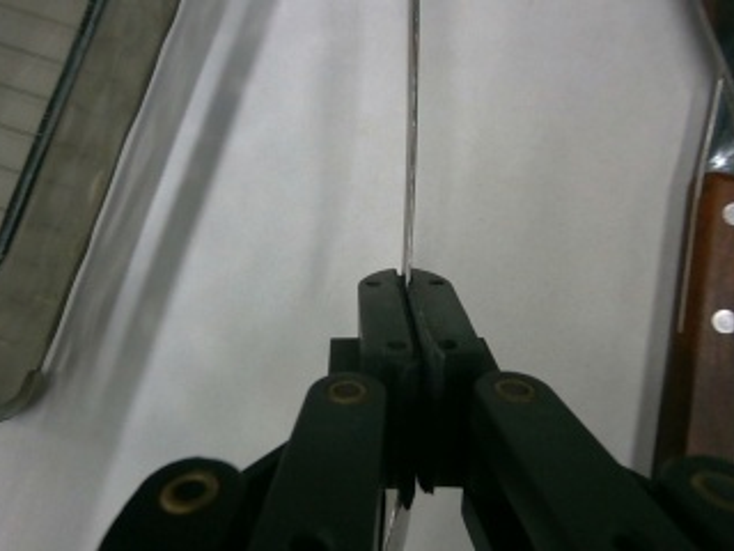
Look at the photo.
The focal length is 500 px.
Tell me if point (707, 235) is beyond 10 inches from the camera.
No
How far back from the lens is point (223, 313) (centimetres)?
Approx. 12.8 centimetres
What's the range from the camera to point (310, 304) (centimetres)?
Approx. 12.9 centimetres
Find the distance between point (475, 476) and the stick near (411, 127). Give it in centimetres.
Approx. 9.1 centimetres
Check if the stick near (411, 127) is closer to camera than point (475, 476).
No
